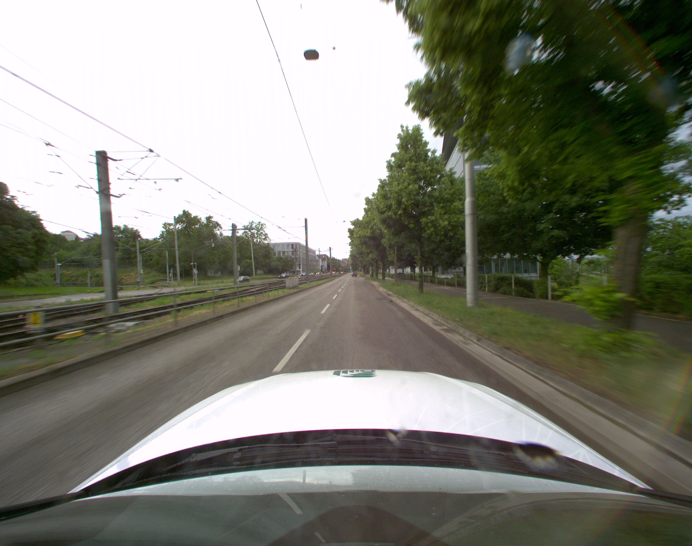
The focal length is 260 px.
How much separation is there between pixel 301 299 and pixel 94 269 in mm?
98118

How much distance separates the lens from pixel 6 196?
2947 cm

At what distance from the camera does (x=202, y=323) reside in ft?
25.7

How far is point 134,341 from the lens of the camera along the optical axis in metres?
5.57

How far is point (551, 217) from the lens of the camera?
10611mm

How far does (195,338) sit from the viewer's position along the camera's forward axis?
6320mm

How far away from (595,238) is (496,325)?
10.0 meters

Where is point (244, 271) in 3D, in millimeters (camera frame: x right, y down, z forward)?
(-30818, 20, 74969)

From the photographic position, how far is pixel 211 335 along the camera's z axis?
6.51m

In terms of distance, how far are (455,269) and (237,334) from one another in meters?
20.8

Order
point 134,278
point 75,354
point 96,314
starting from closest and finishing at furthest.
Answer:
point 75,354 → point 96,314 → point 134,278

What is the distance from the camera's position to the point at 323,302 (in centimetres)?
1310

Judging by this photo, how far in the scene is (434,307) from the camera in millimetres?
8993

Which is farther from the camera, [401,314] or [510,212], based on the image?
[510,212]

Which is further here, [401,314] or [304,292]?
[304,292]

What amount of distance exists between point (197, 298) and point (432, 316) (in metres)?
17.7

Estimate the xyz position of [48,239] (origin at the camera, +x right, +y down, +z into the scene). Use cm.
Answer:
(-3796, -402, 3247)

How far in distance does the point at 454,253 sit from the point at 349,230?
46.5 ft

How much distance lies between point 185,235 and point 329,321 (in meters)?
64.8

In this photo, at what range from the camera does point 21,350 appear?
5651mm

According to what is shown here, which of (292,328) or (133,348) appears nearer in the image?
(133,348)

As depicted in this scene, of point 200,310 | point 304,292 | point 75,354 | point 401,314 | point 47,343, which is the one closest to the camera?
point 75,354

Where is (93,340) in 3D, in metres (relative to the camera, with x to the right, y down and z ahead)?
(-6.07, 1.62, 6.12)
